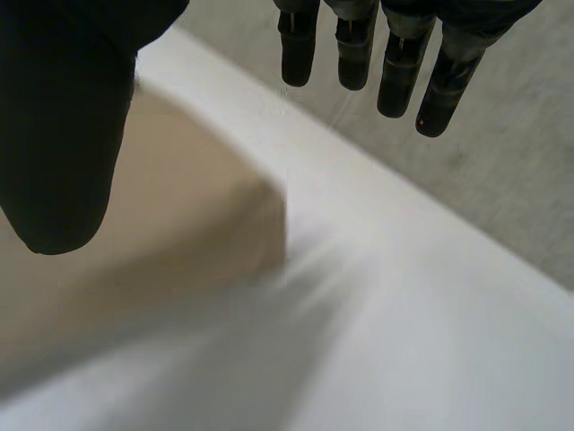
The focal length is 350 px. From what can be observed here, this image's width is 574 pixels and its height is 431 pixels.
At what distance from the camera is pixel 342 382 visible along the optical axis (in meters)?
0.21

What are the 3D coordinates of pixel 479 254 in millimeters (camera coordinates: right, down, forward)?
(259, 56, 466)

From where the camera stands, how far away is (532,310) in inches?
15.65

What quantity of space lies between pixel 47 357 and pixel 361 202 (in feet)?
1.14

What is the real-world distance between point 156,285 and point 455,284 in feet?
0.98

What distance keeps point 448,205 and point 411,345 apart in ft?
1.22

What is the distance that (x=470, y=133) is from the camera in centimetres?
52.9

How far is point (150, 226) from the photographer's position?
0.24 metres

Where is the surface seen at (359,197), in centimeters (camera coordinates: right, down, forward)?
(9.3, -1.8, 43.7)

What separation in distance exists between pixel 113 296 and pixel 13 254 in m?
0.06

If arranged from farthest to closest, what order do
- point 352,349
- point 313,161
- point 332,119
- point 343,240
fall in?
1. point 332,119
2. point 313,161
3. point 343,240
4. point 352,349

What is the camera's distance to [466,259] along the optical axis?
0.43 meters

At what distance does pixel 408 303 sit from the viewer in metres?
0.30

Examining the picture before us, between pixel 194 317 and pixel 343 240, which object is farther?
pixel 343 240

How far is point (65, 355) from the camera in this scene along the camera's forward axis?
15.8 centimetres

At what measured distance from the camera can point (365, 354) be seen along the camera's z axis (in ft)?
0.77

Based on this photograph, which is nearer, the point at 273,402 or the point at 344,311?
the point at 273,402

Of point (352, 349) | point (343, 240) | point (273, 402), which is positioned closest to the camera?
point (273, 402)

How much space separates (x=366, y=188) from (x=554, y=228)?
28.4cm

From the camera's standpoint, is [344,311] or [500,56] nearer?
[344,311]

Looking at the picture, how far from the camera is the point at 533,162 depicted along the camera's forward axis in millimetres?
497

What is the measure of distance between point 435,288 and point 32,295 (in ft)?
1.05

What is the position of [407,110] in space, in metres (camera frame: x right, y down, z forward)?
(0.199, -0.164, 0.567)
